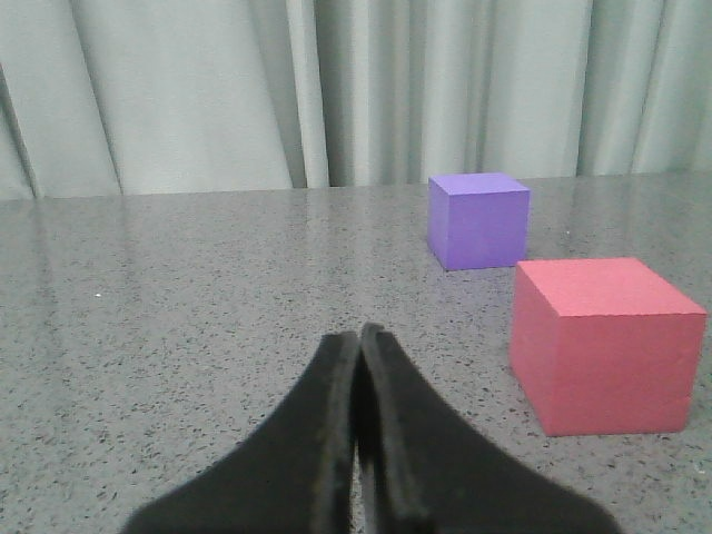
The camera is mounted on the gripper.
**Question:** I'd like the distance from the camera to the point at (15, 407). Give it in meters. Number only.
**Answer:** 0.267

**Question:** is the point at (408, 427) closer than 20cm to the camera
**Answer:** Yes

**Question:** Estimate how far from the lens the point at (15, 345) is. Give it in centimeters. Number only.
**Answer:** 32.3

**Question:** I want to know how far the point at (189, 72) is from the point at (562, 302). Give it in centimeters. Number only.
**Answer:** 50.4

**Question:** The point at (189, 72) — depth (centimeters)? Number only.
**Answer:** 60.1

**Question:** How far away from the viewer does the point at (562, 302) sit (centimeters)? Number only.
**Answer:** 23.0

